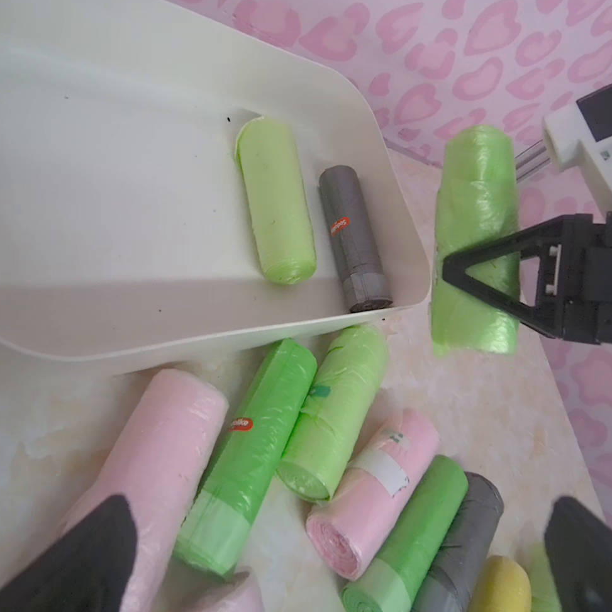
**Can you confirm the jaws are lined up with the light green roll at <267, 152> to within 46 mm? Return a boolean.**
false

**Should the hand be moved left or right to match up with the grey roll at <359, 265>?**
right

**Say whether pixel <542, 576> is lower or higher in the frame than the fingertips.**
lower

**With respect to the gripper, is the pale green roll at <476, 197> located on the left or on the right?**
right

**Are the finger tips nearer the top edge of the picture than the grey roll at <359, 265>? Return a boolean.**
false

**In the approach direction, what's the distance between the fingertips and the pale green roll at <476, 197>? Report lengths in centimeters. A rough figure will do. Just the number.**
19

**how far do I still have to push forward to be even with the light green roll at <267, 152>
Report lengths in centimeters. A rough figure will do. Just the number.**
32

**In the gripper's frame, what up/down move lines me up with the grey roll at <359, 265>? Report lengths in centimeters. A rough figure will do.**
9 down

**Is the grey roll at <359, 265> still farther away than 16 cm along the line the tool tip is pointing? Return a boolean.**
true

